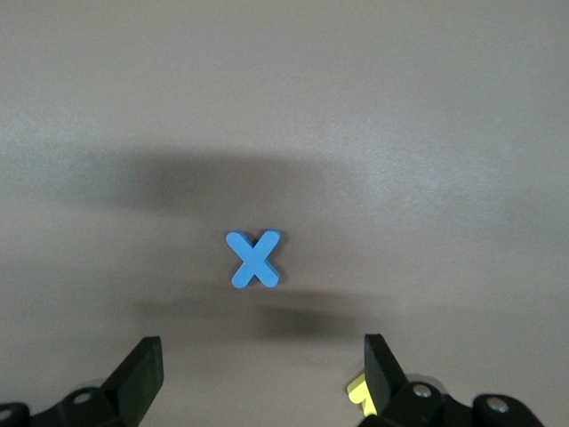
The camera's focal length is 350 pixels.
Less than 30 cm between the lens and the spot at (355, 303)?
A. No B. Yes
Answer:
B.
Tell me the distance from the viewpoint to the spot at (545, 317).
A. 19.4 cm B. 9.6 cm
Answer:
A.
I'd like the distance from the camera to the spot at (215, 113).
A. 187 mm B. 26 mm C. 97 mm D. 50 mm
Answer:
A.
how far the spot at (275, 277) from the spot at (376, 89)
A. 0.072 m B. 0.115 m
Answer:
B.
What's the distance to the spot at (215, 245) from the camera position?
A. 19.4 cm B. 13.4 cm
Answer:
A.
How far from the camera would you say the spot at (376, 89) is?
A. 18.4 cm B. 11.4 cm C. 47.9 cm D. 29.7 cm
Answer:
A.
